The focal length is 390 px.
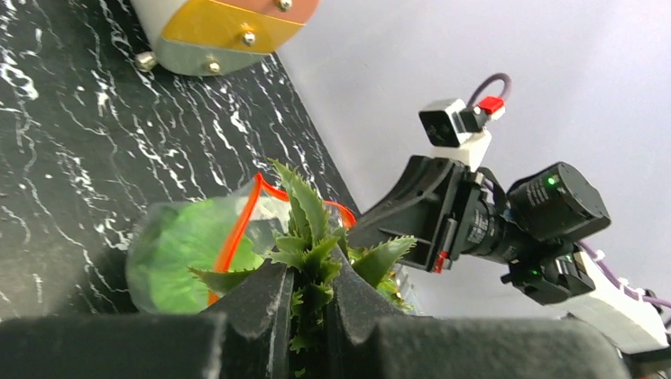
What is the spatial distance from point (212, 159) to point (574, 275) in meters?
0.485

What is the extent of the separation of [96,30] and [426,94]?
58.7 cm

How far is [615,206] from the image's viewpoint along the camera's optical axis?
0.729 m

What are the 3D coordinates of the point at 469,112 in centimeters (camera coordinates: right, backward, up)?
(11.9, -35.5, 6.9)

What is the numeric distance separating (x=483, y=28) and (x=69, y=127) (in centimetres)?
68.7

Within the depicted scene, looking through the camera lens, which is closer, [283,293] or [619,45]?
[283,293]

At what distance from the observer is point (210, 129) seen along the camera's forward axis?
0.603 metres

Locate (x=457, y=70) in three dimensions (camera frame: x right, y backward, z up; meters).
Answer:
(0.236, -0.768, 0.231)

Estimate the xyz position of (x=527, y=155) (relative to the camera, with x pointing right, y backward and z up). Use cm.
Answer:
(36.7, -76.6, 6.6)

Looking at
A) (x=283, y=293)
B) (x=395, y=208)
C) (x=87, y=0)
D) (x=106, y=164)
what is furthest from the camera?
(x=87, y=0)

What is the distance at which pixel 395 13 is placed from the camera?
0.781 metres

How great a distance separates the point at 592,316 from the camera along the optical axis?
1.531 ft

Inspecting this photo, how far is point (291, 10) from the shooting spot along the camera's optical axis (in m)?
0.537

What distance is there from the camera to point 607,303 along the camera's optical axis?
446 millimetres

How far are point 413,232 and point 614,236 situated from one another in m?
0.603

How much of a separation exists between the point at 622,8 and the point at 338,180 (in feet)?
1.883

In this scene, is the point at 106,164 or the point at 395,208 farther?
the point at 106,164

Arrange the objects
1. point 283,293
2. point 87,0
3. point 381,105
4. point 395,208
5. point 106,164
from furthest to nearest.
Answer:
point 381,105
point 87,0
point 106,164
point 395,208
point 283,293

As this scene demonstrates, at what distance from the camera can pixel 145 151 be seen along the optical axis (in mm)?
493

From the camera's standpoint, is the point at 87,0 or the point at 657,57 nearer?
the point at 87,0

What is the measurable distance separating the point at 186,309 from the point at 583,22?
0.747m

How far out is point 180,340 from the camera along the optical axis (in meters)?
0.032

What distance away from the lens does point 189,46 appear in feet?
1.638
